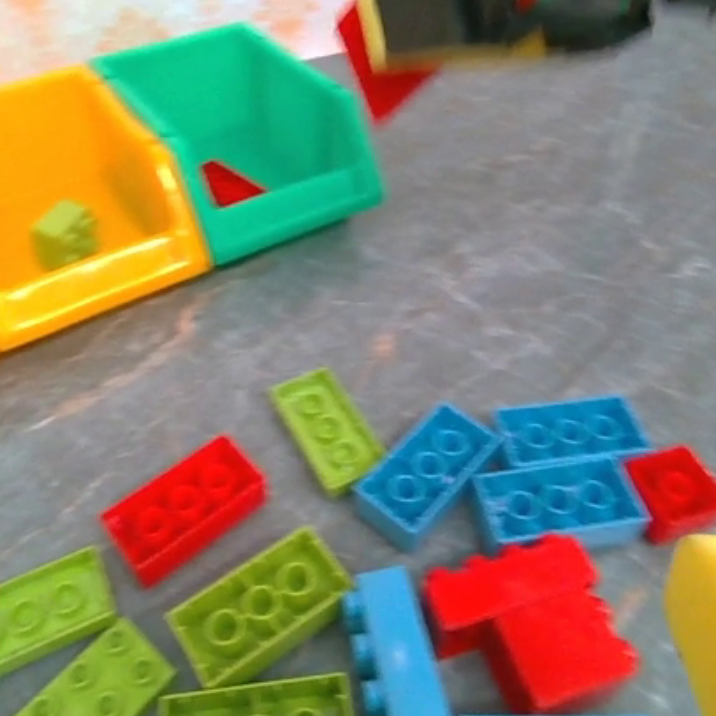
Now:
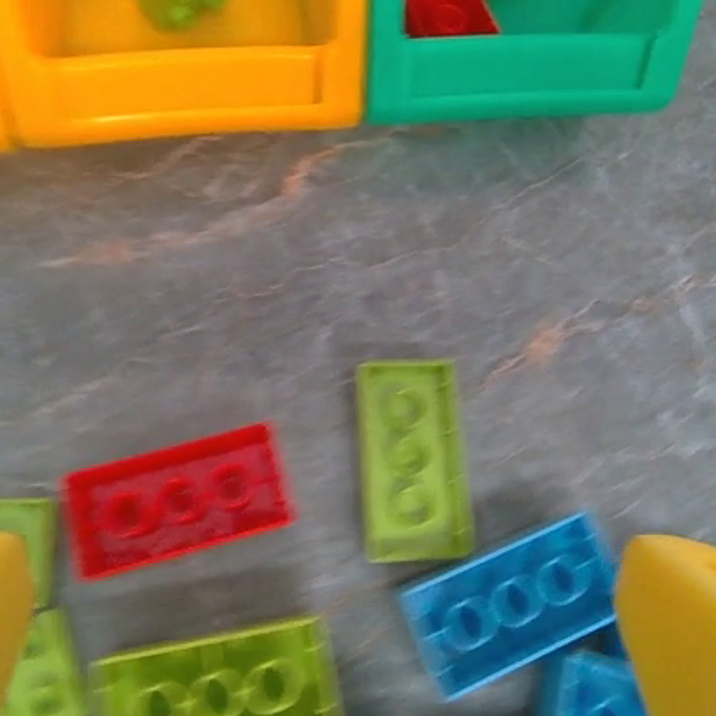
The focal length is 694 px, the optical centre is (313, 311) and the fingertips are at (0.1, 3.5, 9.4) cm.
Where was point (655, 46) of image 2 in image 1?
[358, 171]
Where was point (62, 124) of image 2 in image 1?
[23, 325]
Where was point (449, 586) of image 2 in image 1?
[384, 472]
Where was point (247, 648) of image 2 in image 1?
[270, 562]
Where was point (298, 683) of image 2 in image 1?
[313, 566]
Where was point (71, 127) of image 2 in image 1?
[29, 325]
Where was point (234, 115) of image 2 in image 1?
[131, 286]
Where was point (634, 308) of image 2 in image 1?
[428, 307]
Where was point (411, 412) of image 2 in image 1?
[316, 403]
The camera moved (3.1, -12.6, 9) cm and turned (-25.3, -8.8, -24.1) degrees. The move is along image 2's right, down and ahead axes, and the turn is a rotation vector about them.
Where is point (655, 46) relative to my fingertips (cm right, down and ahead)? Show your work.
In image 1: (358, 171)
Lens distortion: small
With the camera's turn undone = (358, 171) rotated by (25.3, 8.8, 24.1) degrees = (629, -139)
Parallax in y = -139 − 46 = -185 px
Pixels from centre = -139 − 311 = -450 px
Depth = (focal length × move down − pixels from centre × move ahead) / parallax = (694 × (-12.6) − (-450) × 9) / (-185) = (-8744.4 − (-4050)) / (-185) = -4694.4 / (-185) = 25.4 cm
Right of the camera ≈ 12.7 cm
Down from the camera ≈ -9.8 cm
Offset = (right, down, depth) − fingertips = (12.7, -9.8, 25.4) − (0.1, 3.5, 9.4) = (12.6, -13.3, 16.0) cm
Between the fingers? no
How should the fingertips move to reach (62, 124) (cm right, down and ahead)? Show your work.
In image 1: (23, 325)
Lens distortion: small
With the camera's turn undone = (23, 325) rotated by (25.3, 8.8, 24.1) degrees = (200, -96)
Parallax in y = -96 − 124 = -220 px
Pixels from centre = -96 − 311 = -407 px
Depth = (focal length × move down − pixels from centre × move ahead) / parallax = (694 × (-12.6) − (-407) × 9) / (-220) = (-8744.4 − (-3663)) / (-220) = -5081.4 / (-220) = 23.1 cm
Right of the camera = (x − centre x) × depth / focal length = (62 − 313) × 23.1 / 694 = -8.4 cm
Down from the camera = (y − centre y) × depth / focal length = (124 − 311) × 23.1 / 694 = -6.2 cm
Offset = (right, down, depth) − fingertips = (-8.4, -6.2, 23.1) − (0.1, 3.5, 9.4) = (-8.5, -9.7, 13.7) cm
Between the fingers? no
